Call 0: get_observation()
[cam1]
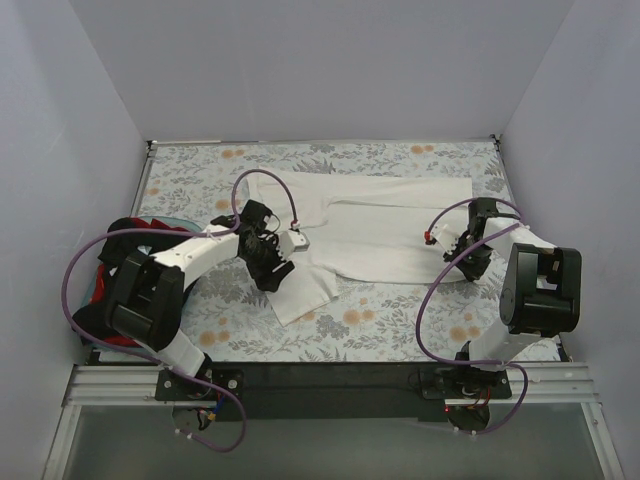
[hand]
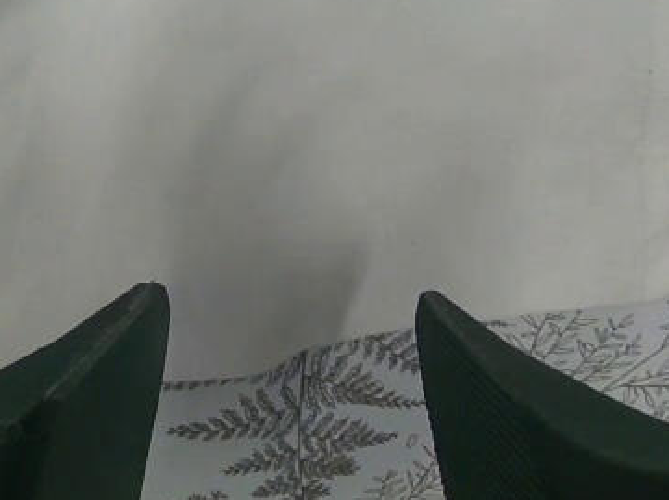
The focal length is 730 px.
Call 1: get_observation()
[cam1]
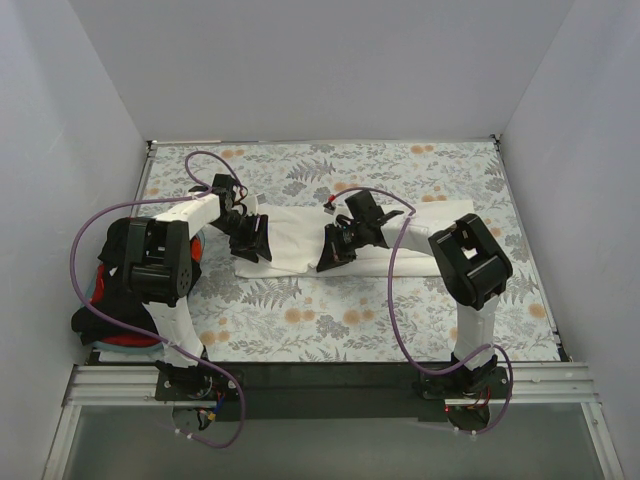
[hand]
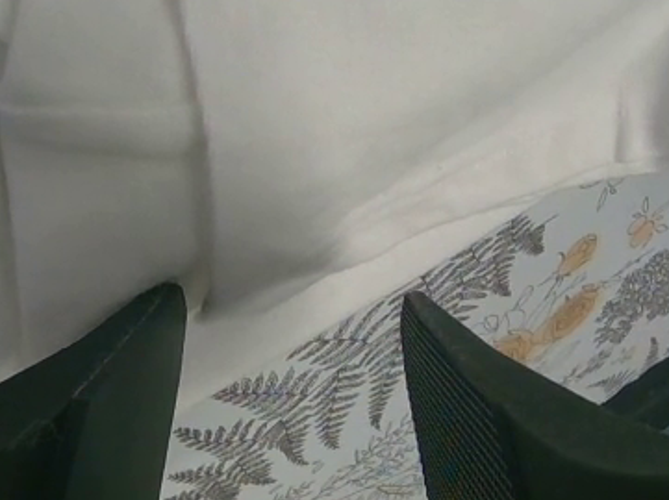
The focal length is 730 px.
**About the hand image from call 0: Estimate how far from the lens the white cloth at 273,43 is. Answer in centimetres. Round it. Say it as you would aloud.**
Fifteen centimetres

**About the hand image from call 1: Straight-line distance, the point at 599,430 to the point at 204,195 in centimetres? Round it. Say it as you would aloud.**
Eight centimetres

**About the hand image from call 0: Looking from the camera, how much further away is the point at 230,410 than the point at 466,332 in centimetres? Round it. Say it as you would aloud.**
Seven centimetres

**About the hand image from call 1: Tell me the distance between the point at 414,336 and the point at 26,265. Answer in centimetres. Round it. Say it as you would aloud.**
Seven centimetres

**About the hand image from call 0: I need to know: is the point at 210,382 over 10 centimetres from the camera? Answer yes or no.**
Yes

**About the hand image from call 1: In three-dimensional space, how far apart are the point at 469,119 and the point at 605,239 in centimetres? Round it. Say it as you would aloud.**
Fourteen centimetres

